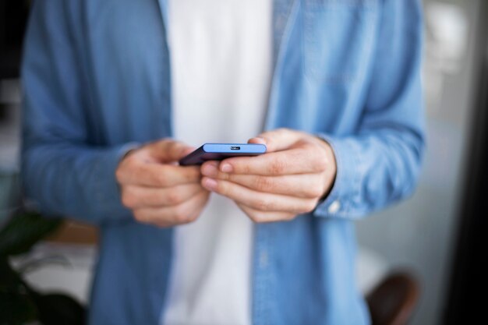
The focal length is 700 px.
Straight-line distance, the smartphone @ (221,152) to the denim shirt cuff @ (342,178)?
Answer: 8in.
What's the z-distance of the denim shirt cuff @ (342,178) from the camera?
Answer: 33in.
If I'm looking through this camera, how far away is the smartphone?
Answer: 28in.
